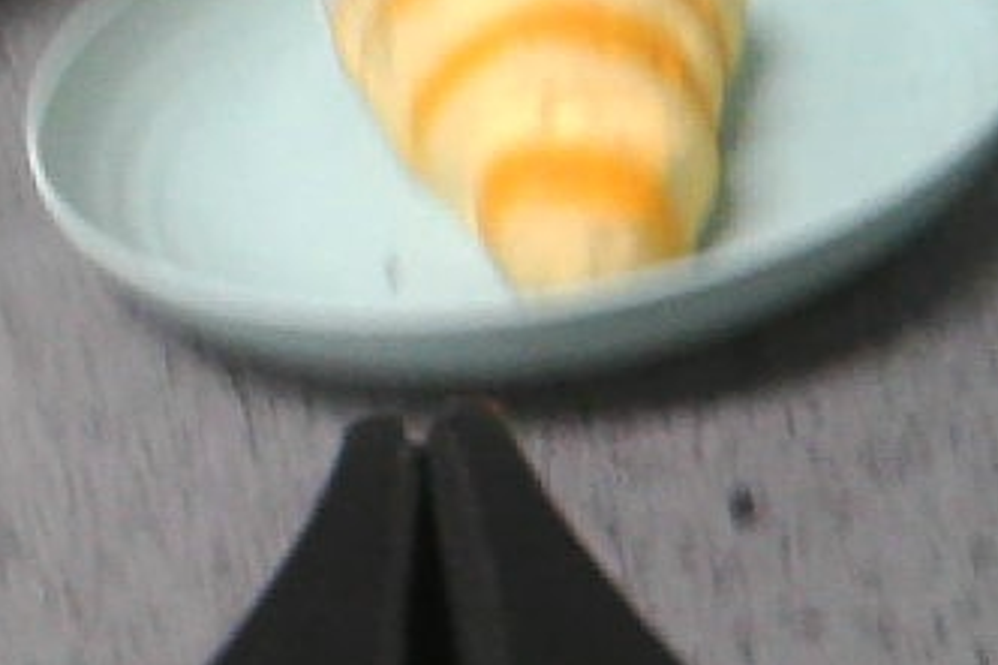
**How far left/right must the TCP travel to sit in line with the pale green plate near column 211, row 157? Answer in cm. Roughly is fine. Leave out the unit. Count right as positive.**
-5

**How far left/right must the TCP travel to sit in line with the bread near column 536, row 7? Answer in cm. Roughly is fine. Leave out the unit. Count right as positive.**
+2

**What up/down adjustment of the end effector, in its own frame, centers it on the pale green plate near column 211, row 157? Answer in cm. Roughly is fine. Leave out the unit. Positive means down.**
+5

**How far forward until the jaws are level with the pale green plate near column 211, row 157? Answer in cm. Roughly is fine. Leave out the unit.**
20

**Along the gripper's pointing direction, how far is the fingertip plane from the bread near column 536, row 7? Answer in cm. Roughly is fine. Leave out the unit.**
16

